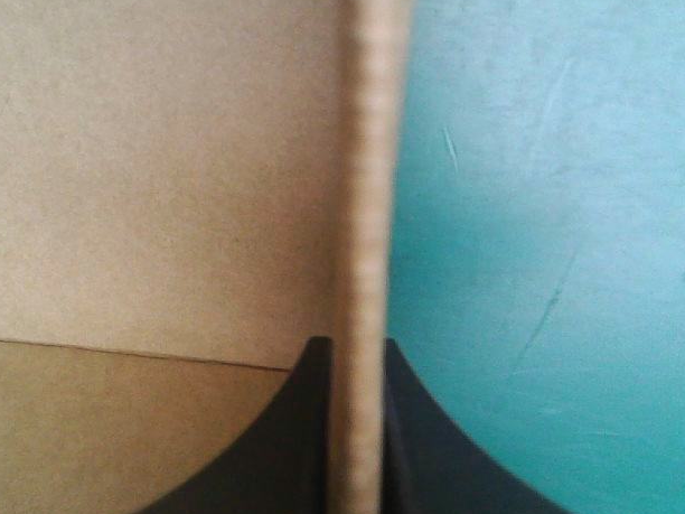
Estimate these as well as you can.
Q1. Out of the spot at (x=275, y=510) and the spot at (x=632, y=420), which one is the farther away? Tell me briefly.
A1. I'd go with the spot at (x=632, y=420).

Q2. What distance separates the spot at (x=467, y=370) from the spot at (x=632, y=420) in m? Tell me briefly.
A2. Roughly 0.052 meters in a straight line.

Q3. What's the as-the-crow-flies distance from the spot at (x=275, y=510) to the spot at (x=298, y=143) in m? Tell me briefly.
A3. I get 0.115 meters.

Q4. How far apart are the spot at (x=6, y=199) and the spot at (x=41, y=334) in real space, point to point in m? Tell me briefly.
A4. I get 0.045 meters.

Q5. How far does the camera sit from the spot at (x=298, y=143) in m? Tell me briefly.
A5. Roughly 0.161 meters from the viewpoint.

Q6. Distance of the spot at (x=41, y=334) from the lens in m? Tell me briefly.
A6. 0.184 meters.

